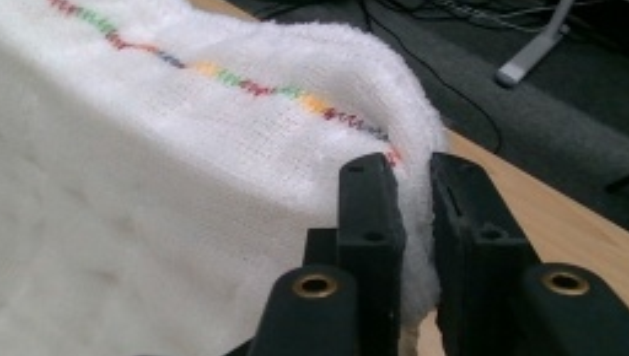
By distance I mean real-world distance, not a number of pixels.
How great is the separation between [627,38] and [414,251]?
81.88 inches

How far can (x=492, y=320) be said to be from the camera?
76 mm

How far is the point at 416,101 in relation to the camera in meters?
0.132

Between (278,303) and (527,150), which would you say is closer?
(278,303)

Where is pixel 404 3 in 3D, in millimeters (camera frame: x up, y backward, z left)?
(599, -1791, -310)

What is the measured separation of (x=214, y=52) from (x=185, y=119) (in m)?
0.027

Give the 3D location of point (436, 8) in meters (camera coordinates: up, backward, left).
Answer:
(0.588, -1.799, -0.423)

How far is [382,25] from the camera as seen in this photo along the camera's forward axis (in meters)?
1.678

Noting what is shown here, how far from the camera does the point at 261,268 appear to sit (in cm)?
13.0

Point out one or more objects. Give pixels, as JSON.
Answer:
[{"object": "towel", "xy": [65, 170]}]

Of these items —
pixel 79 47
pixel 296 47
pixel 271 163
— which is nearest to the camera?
pixel 271 163

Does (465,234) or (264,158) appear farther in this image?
(264,158)

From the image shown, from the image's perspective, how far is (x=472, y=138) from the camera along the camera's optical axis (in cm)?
138.2

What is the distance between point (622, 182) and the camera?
49.26 inches

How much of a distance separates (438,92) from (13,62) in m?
1.407

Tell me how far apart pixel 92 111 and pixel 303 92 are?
6.5cm

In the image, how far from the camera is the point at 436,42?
5.450ft

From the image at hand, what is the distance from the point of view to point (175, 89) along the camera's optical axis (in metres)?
0.159
